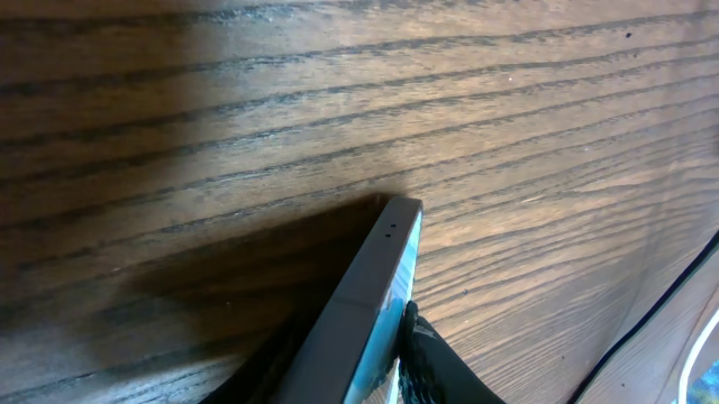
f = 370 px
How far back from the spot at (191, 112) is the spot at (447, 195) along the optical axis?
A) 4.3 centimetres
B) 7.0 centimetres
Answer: A) 4.3 centimetres
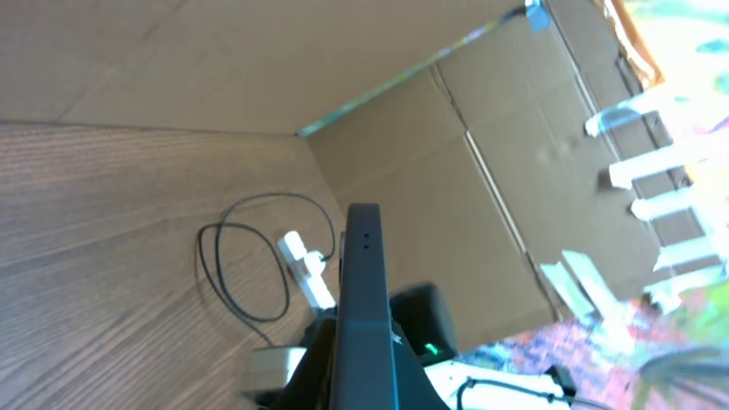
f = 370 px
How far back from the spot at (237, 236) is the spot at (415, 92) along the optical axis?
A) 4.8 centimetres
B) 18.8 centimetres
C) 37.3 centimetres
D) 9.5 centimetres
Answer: C) 37.3 centimetres
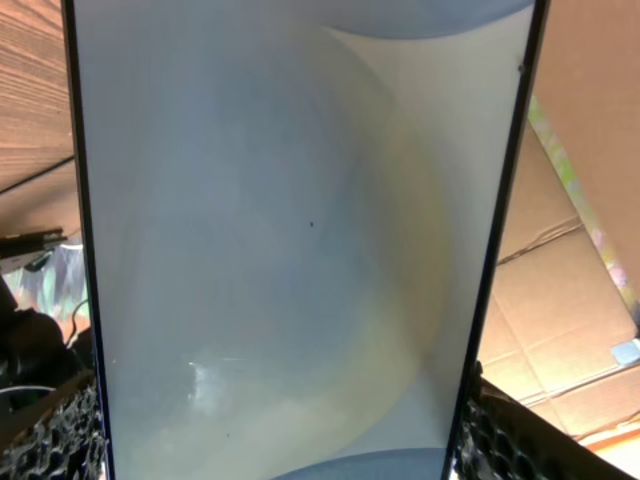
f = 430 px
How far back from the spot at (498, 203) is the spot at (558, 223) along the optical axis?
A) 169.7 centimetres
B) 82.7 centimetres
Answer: B) 82.7 centimetres
